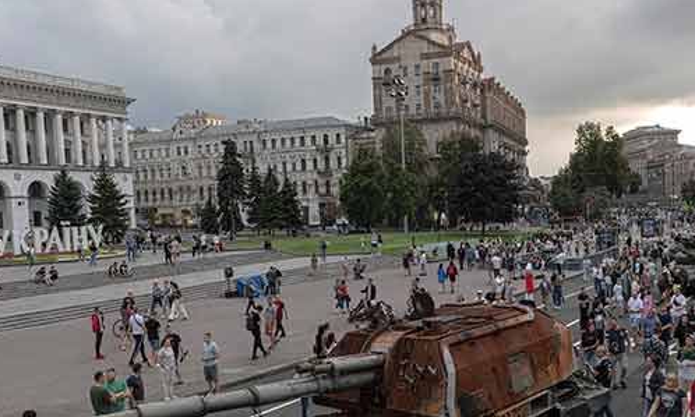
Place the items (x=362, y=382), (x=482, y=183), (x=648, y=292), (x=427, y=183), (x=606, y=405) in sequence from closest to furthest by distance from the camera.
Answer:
1. (x=362, y=382)
2. (x=606, y=405)
3. (x=648, y=292)
4. (x=482, y=183)
5. (x=427, y=183)

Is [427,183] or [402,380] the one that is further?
[427,183]

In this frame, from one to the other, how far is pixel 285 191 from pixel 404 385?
212ft

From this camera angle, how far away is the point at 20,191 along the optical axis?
269 ft

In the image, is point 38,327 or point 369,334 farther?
point 38,327

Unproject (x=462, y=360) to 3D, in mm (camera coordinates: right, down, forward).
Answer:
(1599, 2114, 9465)

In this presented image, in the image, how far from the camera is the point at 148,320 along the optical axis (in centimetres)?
2098

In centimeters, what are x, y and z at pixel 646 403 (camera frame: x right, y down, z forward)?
(530, 346, 1179)

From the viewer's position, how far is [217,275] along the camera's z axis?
135 ft

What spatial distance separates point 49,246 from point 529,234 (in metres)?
39.3

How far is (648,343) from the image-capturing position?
13.6 meters

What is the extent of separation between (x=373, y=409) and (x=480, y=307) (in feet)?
9.99

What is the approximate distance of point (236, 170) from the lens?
75.5 meters

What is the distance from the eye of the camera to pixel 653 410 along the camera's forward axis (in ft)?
33.8

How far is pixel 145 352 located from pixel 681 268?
2046 centimetres

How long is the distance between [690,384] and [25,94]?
83546mm

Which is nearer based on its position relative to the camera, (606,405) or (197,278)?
(606,405)

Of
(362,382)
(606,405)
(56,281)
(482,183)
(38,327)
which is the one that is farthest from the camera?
(482,183)

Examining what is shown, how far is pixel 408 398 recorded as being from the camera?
31.1 feet

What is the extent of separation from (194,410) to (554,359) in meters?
6.55

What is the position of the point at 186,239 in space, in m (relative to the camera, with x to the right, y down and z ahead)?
(-18.36, 3.59, 81.30)

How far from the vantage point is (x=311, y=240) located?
64.8m

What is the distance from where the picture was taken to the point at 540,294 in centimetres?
3029
